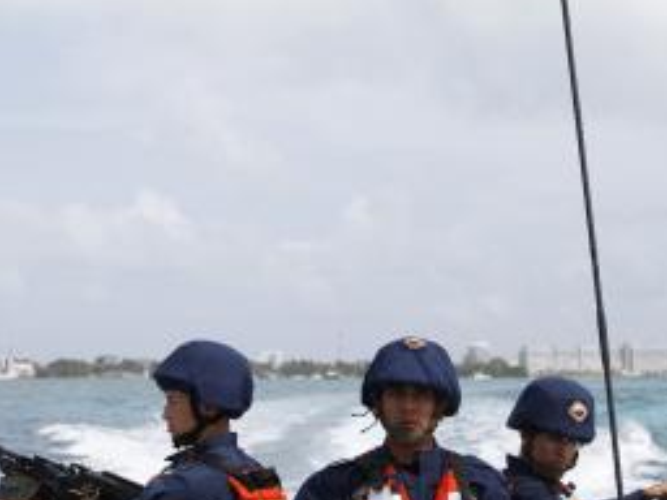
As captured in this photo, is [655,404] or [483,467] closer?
[483,467]

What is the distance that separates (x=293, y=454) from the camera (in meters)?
23.4

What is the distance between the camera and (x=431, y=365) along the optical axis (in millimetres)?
3439

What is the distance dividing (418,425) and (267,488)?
48cm

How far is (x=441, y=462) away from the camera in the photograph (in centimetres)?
354

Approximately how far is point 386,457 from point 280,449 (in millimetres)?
21168

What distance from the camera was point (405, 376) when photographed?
3407 millimetres

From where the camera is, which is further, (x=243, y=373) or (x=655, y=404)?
(x=655, y=404)

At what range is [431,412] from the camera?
11.4 ft

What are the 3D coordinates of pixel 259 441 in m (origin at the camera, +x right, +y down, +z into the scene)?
(-1.47, 3.82, 26.39)

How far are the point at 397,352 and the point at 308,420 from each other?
93.7ft

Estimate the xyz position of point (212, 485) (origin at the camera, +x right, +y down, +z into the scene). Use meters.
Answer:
(-0.32, 0.63, 3.54)

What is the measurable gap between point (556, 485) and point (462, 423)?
2825 cm

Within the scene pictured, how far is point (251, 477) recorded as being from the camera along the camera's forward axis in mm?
3611

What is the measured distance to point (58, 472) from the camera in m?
4.42

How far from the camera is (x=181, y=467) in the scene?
140 inches

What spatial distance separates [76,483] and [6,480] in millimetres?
260

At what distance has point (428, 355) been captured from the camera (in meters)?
3.49

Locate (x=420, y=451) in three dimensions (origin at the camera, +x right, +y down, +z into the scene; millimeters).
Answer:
(233, 541, 3534)

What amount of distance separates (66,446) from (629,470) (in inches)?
503
